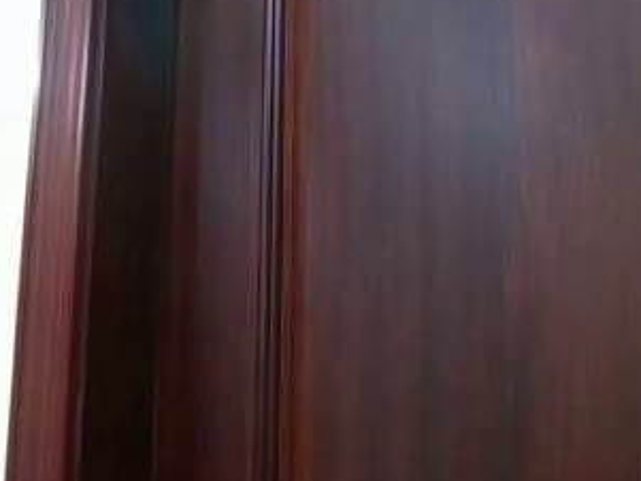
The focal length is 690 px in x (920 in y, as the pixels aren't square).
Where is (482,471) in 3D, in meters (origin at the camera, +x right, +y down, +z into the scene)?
(0.112, 0.122, 0.494)

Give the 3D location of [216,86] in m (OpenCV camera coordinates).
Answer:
(-0.104, -0.112, 0.683)

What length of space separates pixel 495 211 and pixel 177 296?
0.965 feet

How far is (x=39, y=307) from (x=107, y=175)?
11.1 cm

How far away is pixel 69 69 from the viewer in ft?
2.065

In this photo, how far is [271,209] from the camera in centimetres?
62.4

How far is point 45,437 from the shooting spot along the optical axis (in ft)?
1.796

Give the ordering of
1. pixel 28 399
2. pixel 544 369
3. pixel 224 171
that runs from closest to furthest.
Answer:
1. pixel 544 369
2. pixel 28 399
3. pixel 224 171

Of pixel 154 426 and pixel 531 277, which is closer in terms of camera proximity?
pixel 531 277

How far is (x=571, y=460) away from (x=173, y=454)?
0.334 meters

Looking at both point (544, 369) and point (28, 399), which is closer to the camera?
point (544, 369)

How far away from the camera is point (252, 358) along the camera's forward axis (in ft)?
1.967

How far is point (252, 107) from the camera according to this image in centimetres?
65.8

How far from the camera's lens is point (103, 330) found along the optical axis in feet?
1.957

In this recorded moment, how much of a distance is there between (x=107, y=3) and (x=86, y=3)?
0.91 inches

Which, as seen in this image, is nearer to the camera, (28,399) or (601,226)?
(601,226)

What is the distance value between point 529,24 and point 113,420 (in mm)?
413

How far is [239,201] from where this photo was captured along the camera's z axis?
642 millimetres

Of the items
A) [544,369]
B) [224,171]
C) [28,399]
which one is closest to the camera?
[544,369]

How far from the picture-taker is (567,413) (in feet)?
1.566

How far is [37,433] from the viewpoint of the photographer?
550 mm

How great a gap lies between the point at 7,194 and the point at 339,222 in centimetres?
34.4

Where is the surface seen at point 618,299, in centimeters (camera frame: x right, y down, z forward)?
(19.2, 3.0, 47.9)
